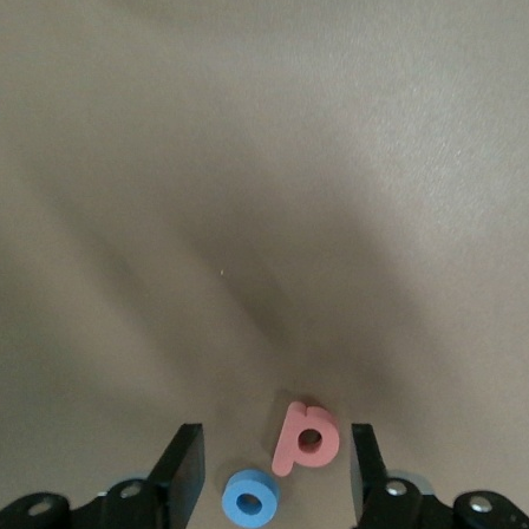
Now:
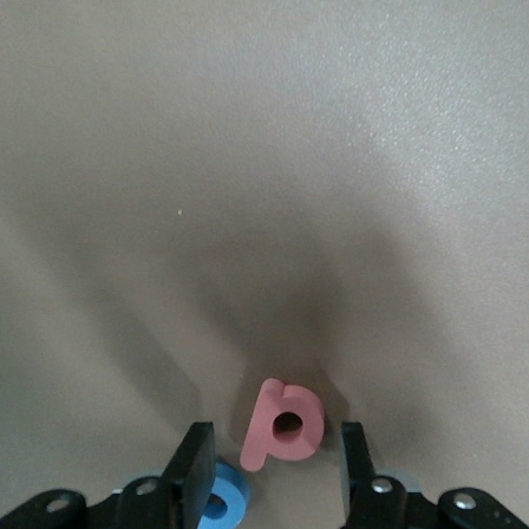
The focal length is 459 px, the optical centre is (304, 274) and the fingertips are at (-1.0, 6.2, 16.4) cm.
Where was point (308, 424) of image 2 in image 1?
[327, 438]
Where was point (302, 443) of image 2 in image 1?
[322, 453]
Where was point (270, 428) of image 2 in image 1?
[295, 441]
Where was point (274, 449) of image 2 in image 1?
[299, 458]
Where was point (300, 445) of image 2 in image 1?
[321, 455]
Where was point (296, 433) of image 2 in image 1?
[317, 445]
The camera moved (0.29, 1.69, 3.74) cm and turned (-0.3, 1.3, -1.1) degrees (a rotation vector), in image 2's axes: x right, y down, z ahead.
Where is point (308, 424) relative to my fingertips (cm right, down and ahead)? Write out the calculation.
In image 1: (327, 438)
Lens distortion: small, but the parallax is too slight for a reliable depth
Estimated depth ≈ 15.4 cm
Right of the camera = (x − centre x) × depth / focal length = (308 − 304) × 15.4 / 459 = 0.1 cm
Down from the camera = (y − centre y) × depth / focal length = (424 − 274) × 15.4 / 459 = 5.0 cm
From the fingertips = (right, down, depth) − fingertips = (0.1, 5.0, 15.4) − (-1.0, 6.2, 16.4) = (1.1, -1.2, -1.0) cm
Would closing now pinch that exact spot? maybe
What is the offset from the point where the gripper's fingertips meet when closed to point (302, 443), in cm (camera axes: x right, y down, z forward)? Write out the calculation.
In image 1: (322, 453)
Lens distortion: small
With the camera's turn undone = (322, 453) rotated by (0.3, -1.3, 1.1) degrees = (308, 450)
Disparity in y = 450 − 443 = 7 px, too small to triangulate
Estimated depth ≈ 15.5 cm
Right of the camera = (x − centre x) × depth / focal length = (302 − 304) × 15.5 / 459 = -0.1 cm
Down from the camera = (y − centre y) × depth / focal length = (443 − 274) × 15.5 / 459 = 5.7 cm
From the fingertips = (right, down, depth) − fingertips = (-0.1, 5.7, 15.5) − (-1.0, 6.2, 16.4) = (0.9, -0.5, -0.9) cm
Would closing now pinch that exact spot? yes
